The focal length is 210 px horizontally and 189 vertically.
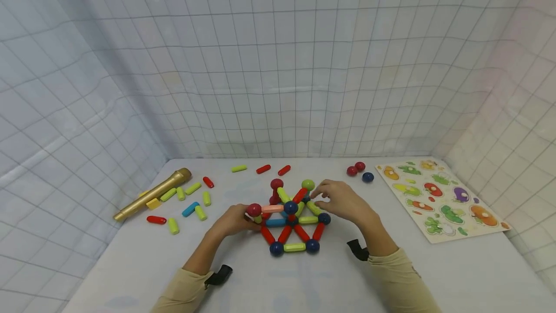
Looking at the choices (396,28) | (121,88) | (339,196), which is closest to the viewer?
(339,196)

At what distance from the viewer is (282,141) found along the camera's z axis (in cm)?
70.1

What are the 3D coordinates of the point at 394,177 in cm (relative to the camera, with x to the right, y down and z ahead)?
(34.8, 7.2, 67.1)

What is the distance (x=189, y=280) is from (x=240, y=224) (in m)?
0.143

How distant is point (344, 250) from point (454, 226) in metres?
0.301

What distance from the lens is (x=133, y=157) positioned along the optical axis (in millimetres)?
605

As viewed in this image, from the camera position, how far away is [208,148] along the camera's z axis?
2.434 ft

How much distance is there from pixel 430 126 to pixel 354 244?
0.489m

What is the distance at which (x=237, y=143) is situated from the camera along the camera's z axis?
2.311 feet

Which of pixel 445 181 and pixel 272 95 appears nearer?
pixel 272 95

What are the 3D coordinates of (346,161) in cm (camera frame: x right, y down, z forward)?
(21.2, 1.9, 74.2)

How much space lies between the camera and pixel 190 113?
629 millimetres

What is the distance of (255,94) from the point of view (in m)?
0.572

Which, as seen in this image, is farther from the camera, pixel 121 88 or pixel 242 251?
pixel 121 88

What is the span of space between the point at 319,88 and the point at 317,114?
0.292 feet

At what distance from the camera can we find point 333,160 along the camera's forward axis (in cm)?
74.9

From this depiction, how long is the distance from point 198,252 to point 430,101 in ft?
2.407

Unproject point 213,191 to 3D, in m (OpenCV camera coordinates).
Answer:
(-0.228, 0.121, 0.648)

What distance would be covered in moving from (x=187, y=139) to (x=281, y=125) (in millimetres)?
328

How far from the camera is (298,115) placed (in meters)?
0.623

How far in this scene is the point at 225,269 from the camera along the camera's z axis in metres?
0.457

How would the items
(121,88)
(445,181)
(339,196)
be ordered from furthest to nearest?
(445,181), (121,88), (339,196)

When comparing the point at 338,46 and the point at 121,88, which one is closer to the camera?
the point at 338,46
